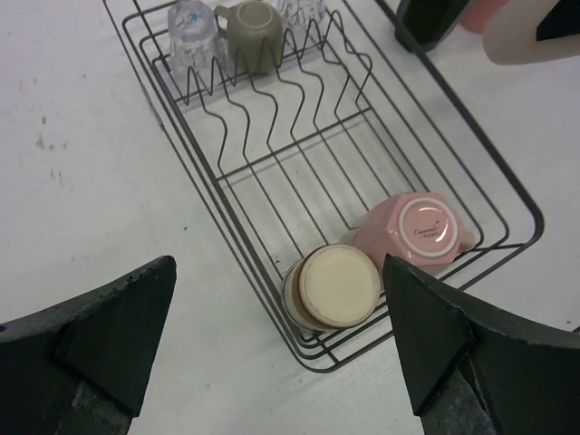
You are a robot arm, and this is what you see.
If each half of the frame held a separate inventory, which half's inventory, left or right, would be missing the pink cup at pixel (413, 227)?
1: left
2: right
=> 1
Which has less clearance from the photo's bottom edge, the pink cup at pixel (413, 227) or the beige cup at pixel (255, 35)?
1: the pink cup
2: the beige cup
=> 1
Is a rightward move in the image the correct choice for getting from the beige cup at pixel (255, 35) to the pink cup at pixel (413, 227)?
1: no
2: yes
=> 2
